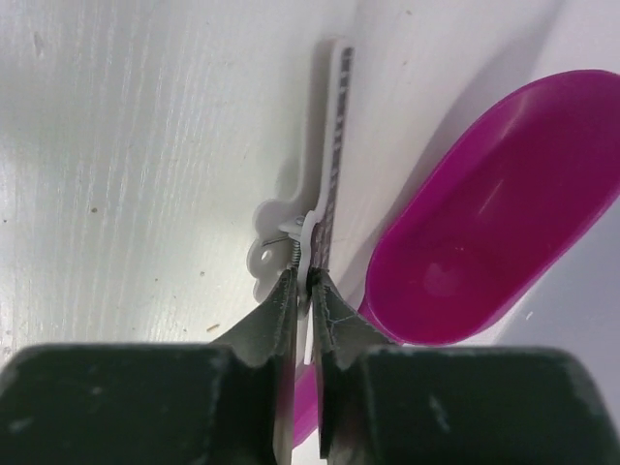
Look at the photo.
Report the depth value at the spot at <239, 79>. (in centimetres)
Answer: 13.0 centimetres
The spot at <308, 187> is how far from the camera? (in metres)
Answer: 0.157 metres
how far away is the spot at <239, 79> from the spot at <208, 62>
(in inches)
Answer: 0.4 inches
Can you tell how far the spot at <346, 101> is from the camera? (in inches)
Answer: 5.5 inches
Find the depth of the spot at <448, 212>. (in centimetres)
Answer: 16.2 centimetres
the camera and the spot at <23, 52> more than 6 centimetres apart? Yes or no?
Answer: Yes
